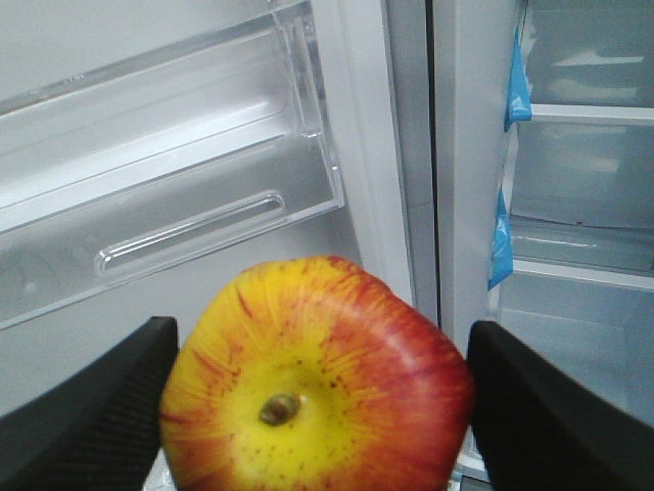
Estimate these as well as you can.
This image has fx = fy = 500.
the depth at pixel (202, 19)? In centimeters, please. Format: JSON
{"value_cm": 21.8}

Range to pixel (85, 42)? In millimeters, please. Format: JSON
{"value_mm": 211}

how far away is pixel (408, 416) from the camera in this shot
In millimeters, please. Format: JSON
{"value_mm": 90}

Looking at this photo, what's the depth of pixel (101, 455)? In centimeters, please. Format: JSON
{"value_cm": 8.0}

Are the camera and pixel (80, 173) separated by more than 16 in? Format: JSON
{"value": false}

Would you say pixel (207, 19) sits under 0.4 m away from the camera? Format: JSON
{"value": true}

